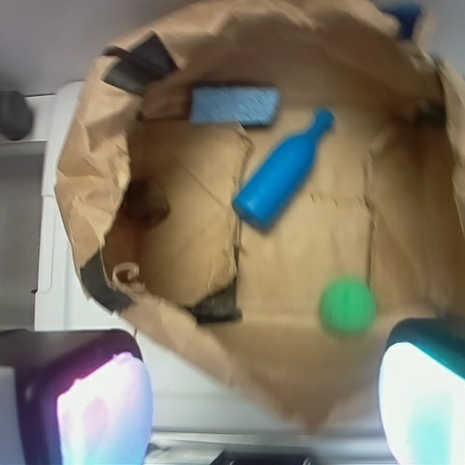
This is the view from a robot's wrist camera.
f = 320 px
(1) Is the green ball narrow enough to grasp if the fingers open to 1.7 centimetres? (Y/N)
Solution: N.
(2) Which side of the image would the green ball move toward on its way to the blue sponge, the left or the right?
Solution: Left.
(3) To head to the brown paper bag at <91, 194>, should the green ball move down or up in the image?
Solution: Up.
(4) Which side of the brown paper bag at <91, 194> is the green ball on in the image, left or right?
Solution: Right.
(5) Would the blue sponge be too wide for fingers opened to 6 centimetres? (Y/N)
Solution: N.
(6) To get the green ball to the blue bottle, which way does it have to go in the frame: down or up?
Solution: Up.
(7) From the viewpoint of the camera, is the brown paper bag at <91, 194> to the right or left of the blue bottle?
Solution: Left.
